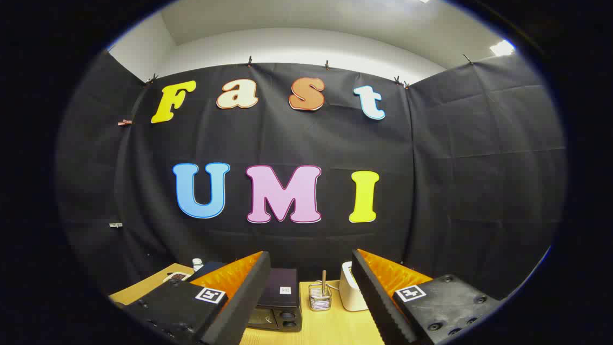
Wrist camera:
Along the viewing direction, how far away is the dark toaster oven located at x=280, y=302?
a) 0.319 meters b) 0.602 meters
a
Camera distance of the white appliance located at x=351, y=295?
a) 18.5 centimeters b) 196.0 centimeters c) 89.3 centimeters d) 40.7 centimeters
d
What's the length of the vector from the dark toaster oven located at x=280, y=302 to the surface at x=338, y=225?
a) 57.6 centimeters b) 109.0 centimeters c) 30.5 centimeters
a
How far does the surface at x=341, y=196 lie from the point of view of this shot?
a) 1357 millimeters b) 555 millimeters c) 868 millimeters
c
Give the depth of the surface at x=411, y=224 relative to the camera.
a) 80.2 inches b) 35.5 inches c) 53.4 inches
b
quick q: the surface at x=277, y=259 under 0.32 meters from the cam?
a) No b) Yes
a
